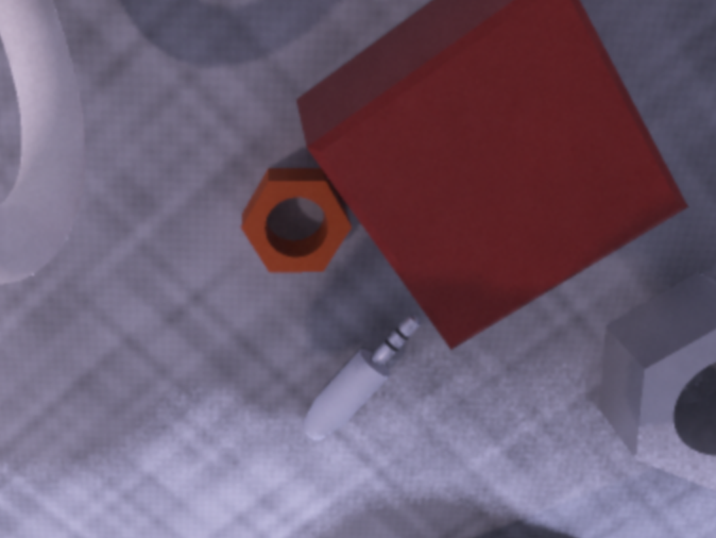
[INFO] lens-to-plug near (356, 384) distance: 17.7 cm
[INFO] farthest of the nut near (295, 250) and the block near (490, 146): the nut
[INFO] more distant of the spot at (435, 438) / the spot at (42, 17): the spot at (435, 438)
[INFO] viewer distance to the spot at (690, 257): 18.3 cm
